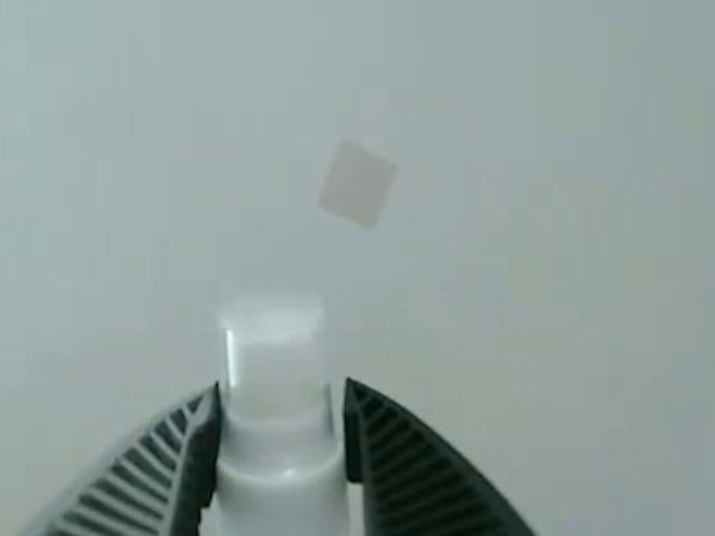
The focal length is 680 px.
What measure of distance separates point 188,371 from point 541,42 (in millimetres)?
382

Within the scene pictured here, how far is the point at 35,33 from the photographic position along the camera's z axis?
0.452m

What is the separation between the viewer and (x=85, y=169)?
1.603 feet

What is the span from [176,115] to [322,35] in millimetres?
120

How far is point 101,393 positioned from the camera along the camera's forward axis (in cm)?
54.7

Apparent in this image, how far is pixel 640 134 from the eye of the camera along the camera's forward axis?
58.1 centimetres

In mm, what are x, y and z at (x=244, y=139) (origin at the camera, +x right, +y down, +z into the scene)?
(-84, -96, 504)

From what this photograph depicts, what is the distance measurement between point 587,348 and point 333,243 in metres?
0.265

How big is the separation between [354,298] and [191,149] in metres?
0.186

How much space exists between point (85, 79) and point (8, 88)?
0.051m

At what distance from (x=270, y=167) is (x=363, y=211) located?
0.280ft

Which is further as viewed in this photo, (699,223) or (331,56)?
(699,223)

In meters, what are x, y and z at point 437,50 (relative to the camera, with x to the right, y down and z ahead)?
(0.059, -0.162, 0.517)

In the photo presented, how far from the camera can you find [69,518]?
8.5 centimetres

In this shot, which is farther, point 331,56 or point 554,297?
point 554,297

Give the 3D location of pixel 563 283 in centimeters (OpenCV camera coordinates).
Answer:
(18.0, 1.4, 61.0)

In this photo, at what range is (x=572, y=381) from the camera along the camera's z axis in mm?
655

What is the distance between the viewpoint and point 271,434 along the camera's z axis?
0.117 metres

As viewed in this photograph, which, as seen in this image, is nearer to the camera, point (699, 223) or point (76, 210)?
point (76, 210)

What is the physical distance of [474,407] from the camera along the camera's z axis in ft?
2.101

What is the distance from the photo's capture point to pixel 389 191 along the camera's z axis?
0.547 m
